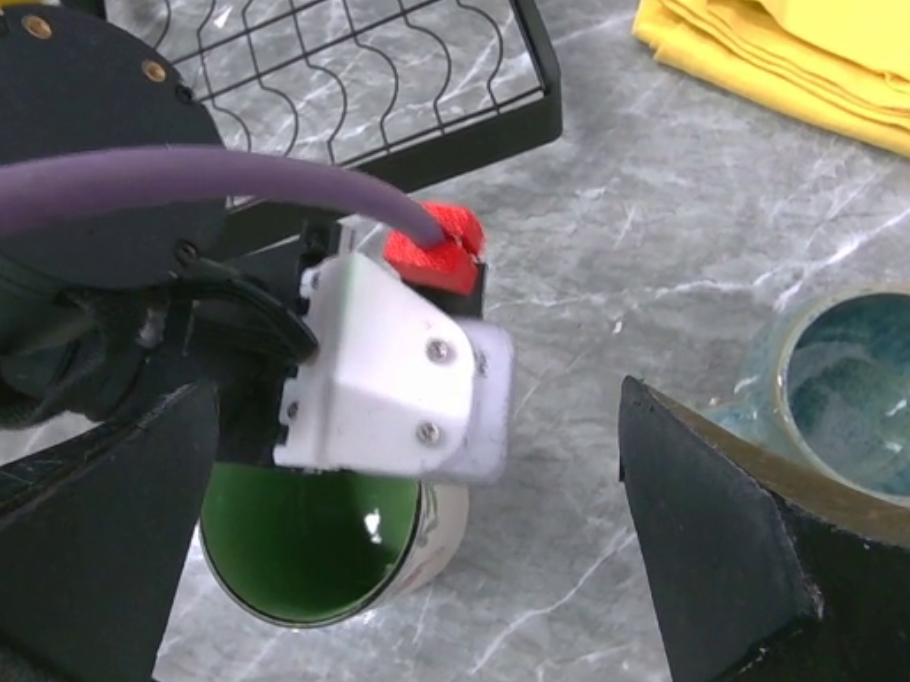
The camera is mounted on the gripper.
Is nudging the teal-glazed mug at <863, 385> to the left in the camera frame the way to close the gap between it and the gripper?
Yes.

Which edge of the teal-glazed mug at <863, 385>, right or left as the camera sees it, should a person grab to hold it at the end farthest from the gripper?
Right.

